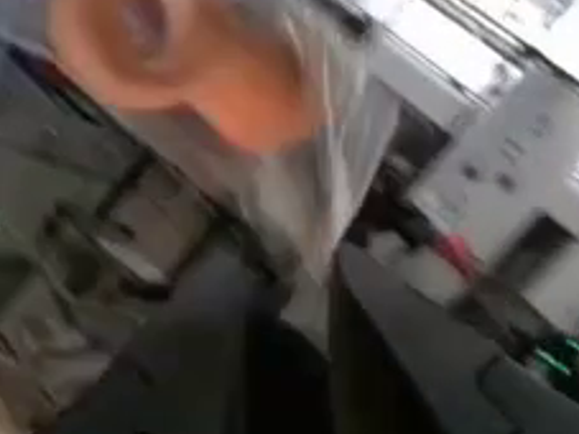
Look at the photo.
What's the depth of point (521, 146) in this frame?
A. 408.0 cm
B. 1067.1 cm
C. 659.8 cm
A. 408.0 cm
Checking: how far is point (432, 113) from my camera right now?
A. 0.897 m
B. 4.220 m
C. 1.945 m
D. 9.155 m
B. 4.220 m
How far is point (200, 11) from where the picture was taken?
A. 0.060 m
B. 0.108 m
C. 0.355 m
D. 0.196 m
B. 0.108 m
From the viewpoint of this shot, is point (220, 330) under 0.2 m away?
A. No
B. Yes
B. Yes
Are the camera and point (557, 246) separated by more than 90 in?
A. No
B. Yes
B. Yes
